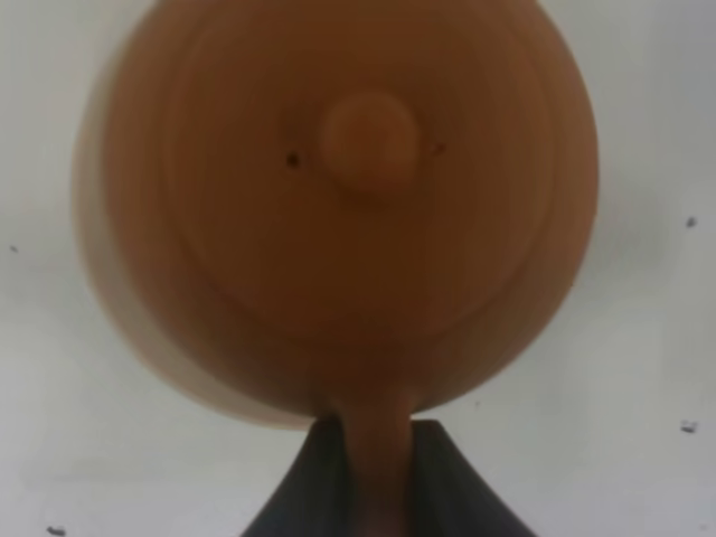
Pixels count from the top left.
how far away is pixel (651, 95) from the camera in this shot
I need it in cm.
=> 16.2 centimeters
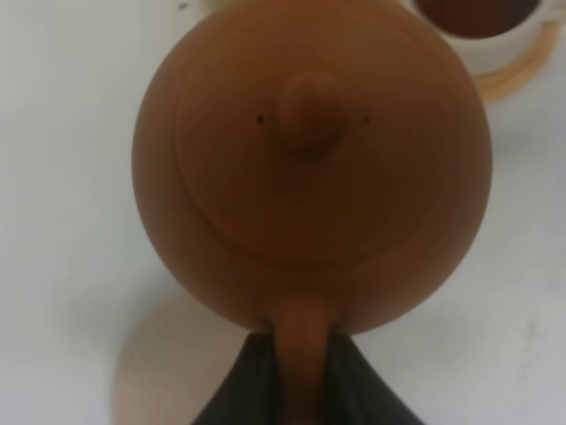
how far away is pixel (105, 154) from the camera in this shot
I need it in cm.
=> 22.5 centimeters
